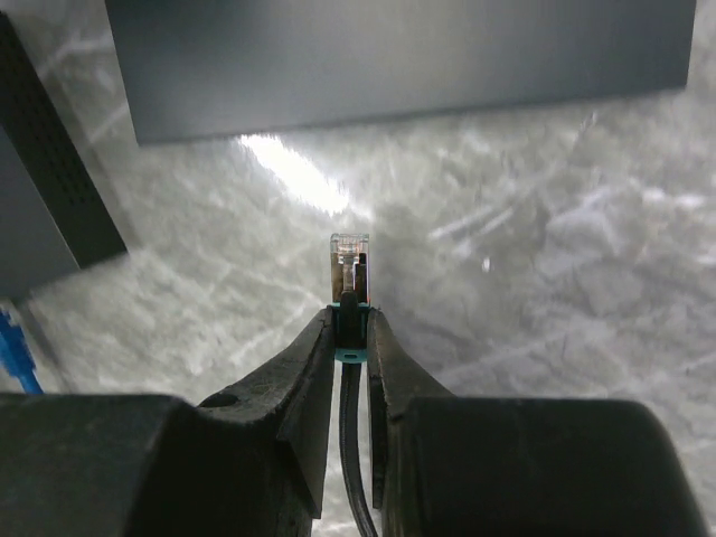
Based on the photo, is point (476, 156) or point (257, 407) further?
point (476, 156)

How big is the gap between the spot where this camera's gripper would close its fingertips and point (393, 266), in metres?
0.03

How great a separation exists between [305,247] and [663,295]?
0.419 ft

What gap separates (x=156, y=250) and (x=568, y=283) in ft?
0.53

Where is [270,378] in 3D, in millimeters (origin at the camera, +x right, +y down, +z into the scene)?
(-19, 22, 88)

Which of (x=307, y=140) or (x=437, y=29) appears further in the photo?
(x=307, y=140)

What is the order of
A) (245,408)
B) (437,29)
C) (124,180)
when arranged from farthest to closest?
(124,180)
(437,29)
(245,408)

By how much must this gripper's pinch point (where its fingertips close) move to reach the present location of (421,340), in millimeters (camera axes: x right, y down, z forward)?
(27, 11, 23)

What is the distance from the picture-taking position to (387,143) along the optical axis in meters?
0.15

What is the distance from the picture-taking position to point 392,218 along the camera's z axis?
6.27 inches

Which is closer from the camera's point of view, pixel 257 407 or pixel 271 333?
pixel 257 407

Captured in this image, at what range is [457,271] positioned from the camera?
0.527ft

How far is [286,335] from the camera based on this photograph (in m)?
0.18

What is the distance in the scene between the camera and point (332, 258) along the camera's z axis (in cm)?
14.2

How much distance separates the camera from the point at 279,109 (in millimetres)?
130

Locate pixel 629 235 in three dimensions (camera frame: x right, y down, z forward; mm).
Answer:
(88, -10, 146)

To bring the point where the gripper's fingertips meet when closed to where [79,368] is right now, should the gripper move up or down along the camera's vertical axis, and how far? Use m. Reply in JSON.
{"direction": "down", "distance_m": 0.031}

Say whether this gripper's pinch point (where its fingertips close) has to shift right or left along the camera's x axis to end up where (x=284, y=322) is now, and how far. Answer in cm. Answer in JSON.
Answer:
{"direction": "left", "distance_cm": 2.8}

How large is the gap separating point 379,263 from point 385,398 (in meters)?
0.09

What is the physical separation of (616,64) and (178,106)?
124mm

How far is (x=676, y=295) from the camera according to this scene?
0.488 feet

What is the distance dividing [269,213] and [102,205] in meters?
0.07

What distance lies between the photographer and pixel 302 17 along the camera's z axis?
0.12m

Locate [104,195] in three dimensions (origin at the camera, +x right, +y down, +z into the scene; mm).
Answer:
(-107, -29, 179)

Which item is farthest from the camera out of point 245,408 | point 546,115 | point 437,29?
point 546,115

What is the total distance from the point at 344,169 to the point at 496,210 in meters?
0.06

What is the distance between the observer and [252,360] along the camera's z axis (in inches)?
7.49
